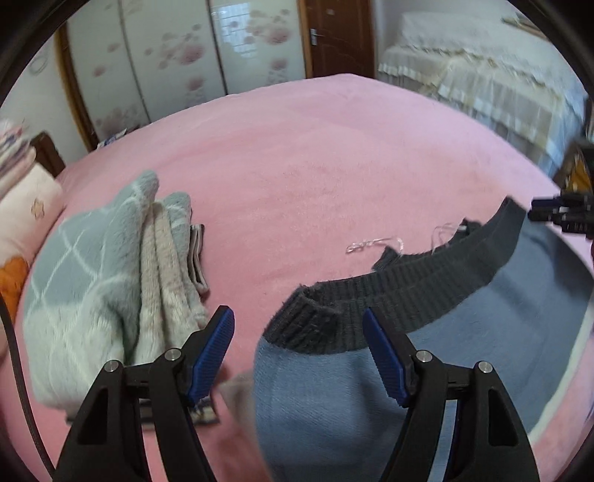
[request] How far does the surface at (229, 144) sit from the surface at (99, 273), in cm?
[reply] 42.7 cm.
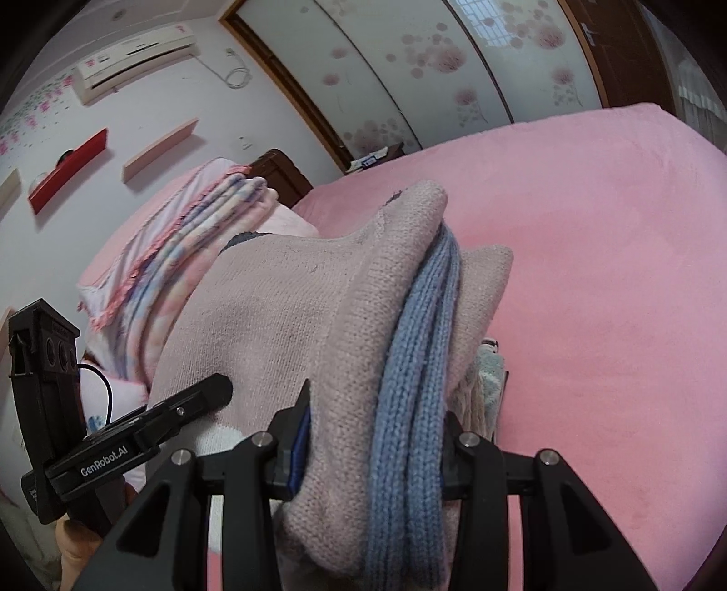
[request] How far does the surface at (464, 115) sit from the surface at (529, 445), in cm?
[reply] 191.6 cm.
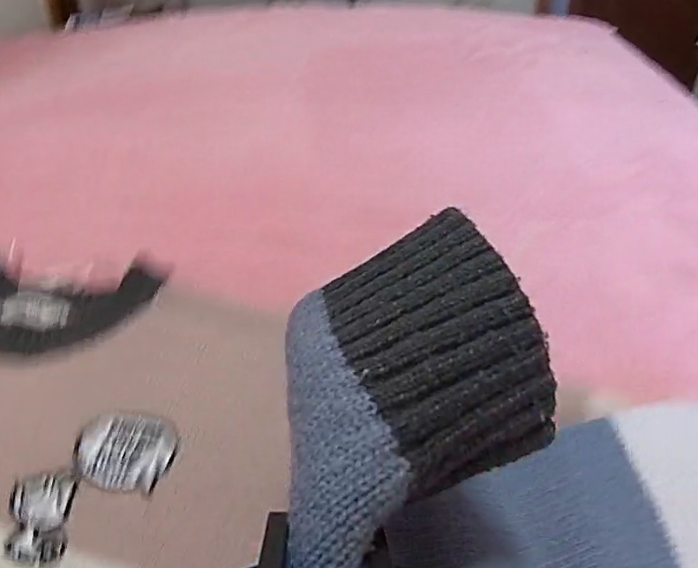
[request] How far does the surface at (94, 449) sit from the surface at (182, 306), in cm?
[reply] 10.0 cm.
